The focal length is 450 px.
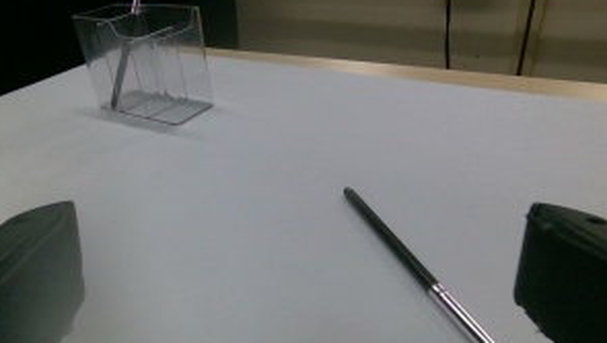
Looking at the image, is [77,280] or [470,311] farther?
[470,311]

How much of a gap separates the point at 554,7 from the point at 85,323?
150.2 centimetres

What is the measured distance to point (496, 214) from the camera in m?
0.281

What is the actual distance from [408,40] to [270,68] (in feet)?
3.684

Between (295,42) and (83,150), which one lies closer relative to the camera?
(83,150)

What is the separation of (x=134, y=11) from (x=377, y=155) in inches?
11.55

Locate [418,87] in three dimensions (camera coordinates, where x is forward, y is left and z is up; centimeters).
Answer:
(47.2, -11.5, 8.5)

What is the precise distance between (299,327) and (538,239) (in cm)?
15.0

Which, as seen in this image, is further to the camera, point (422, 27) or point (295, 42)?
point (295, 42)

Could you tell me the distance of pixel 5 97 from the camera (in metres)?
0.552

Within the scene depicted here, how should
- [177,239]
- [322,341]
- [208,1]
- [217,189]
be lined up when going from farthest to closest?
[208,1], [217,189], [177,239], [322,341]

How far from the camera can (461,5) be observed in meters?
1.440

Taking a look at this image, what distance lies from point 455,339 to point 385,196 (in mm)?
118

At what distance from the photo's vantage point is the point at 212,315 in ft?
0.730

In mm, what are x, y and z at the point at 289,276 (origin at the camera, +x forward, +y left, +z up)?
(244, 8, -58)

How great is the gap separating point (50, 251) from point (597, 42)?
5.208 feet

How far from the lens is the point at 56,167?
14.62 inches

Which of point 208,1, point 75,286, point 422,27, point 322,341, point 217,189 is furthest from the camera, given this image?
point 422,27

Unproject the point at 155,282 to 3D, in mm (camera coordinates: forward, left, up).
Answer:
(245, 84, -63)

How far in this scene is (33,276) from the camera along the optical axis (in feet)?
0.216

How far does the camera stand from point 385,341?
8.05 inches

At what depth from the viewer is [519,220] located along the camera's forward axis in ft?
0.903

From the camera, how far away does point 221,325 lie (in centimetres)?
21.6
